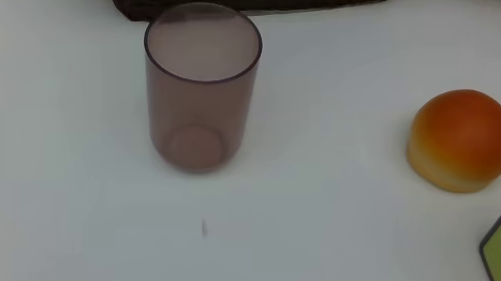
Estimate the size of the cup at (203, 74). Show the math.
True size ≈ 10.6 cm
Edges: (203, 3), (203, 171)
Apparent size = 171 - 3 = 168 px
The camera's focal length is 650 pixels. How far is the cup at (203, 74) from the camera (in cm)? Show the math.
Distance from the camera = focal length · true size / apparent size = 650 · 10.6 / 168 = 41.0 cm
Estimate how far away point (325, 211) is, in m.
0.421
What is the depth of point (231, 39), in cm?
39.0
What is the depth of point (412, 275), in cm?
39.6
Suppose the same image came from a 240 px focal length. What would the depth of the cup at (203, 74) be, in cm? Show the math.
Distance from the camera = focal length · true size / apparent size = 240 · 10.6 / 168 = 15.1 cm
